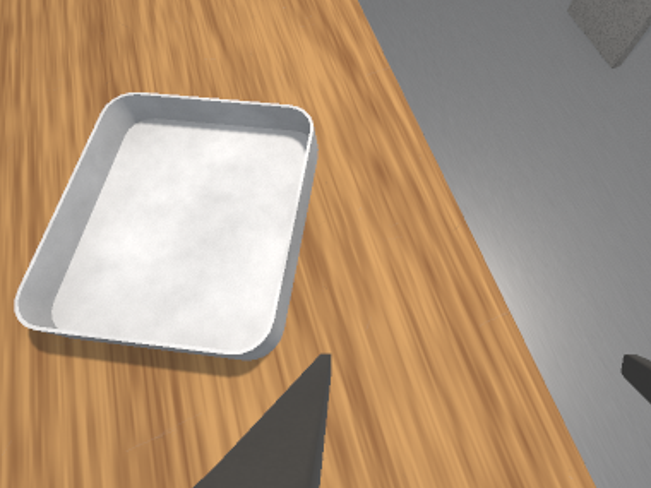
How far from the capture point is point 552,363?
34.80 inches

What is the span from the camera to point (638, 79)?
3.803 feet

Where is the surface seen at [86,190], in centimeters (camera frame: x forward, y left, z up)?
(31.0, 17.4, 3.9)

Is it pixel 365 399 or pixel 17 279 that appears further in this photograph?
pixel 17 279

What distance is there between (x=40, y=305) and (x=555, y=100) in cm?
134.9

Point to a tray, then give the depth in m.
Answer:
[177,228], 0.305 m

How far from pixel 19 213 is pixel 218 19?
0.241m

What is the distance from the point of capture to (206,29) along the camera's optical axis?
0.387m

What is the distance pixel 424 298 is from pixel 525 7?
59.03 inches

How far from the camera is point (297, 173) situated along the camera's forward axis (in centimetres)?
31.3

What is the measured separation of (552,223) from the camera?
1.012m

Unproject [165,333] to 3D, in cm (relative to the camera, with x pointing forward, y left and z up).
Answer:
(27.6, 10.5, -5.9)

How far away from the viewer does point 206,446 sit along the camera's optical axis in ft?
0.817

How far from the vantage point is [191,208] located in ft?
1.018

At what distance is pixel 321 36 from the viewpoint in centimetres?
37.1

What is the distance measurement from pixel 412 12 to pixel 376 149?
51.10 inches
